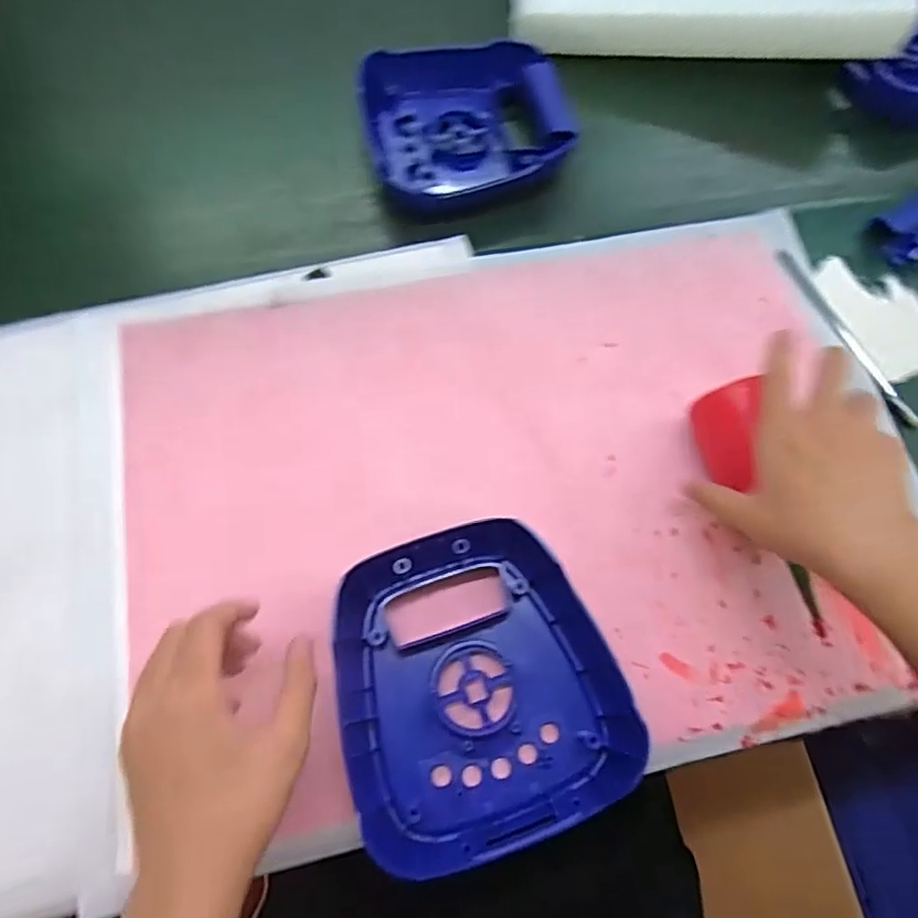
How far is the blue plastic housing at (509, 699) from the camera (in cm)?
39.3
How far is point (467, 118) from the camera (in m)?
0.544
